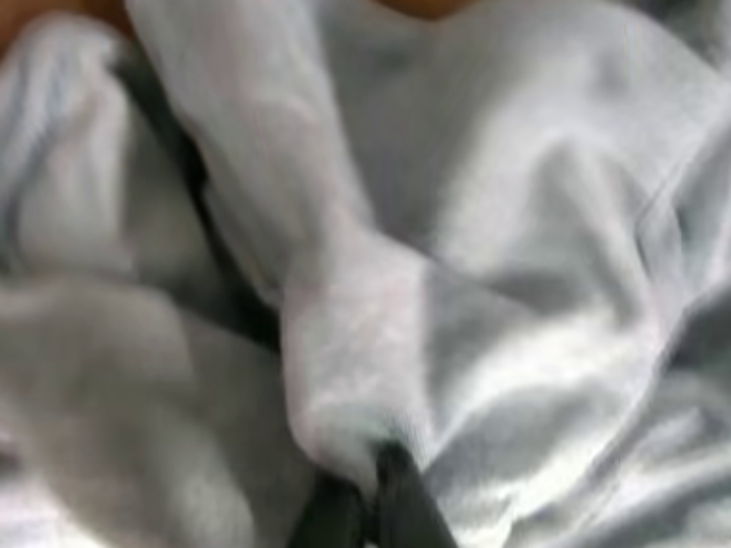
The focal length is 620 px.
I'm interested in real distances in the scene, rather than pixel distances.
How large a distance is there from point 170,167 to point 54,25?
3.6cm

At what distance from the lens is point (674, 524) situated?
151mm

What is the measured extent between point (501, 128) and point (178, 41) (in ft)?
0.21

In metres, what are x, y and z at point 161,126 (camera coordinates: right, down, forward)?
(-0.042, -0.030, 0.128)

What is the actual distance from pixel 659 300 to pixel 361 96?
0.253 feet

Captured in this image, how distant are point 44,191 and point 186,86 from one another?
38 millimetres

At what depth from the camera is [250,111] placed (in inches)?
4.75

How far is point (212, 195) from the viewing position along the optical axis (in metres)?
0.13

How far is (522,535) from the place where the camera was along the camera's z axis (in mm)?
154

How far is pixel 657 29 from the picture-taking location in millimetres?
115

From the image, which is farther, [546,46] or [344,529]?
[546,46]

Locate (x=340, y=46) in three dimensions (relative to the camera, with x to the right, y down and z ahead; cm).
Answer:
(-0.5, -4.5, 12.2)

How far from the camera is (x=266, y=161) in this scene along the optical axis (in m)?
0.12

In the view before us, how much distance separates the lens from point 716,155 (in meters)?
0.12

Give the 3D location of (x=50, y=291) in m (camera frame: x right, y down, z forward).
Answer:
(-0.063, 0.003, 0.126)

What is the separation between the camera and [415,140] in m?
0.12

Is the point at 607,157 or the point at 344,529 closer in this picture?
the point at 344,529

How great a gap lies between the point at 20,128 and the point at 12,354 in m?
0.05

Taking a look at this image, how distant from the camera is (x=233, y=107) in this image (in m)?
0.12

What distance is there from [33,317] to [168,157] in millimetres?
42
